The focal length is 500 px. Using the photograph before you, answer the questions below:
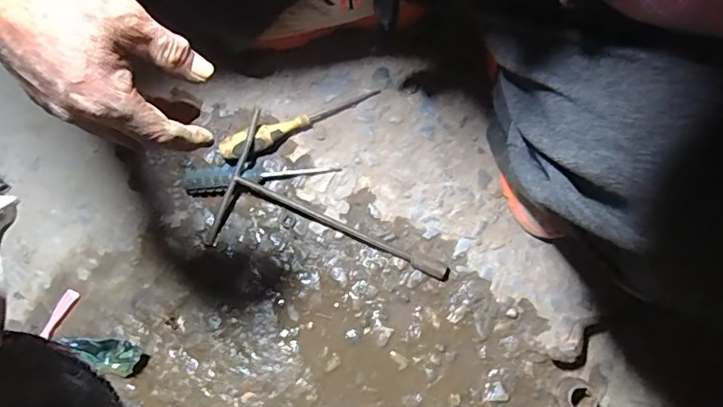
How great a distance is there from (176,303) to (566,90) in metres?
0.500

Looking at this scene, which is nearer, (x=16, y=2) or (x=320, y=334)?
(x=16, y=2)

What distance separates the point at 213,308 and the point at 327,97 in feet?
1.003

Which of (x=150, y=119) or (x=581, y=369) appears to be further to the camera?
(x=581, y=369)

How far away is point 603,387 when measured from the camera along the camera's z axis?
57.5 centimetres

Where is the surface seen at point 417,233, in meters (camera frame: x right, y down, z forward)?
(0.070, 0.037, 0.622)

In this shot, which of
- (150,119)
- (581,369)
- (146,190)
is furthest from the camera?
(146,190)

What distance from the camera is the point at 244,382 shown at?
1.905ft

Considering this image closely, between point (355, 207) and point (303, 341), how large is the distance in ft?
0.571

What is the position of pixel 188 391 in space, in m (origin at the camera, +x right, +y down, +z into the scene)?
(-0.200, 0.217, 0.581)

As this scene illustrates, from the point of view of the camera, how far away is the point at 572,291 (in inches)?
23.52

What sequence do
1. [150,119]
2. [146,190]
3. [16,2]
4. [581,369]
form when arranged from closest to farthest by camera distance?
[16,2] → [150,119] → [581,369] → [146,190]

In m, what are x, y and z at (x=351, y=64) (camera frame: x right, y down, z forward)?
(-0.014, -0.188, 0.681)

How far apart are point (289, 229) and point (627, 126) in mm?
442

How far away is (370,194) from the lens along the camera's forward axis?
63.8 cm

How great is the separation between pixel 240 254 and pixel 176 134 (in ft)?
1.004

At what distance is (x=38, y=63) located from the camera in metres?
0.279

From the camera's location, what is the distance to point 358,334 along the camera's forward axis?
597 millimetres

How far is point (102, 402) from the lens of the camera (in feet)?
1.199

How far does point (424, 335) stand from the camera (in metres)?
0.594

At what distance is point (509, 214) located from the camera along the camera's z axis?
2.048 feet

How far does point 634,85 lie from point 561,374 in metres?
0.416

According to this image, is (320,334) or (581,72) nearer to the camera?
(581,72)
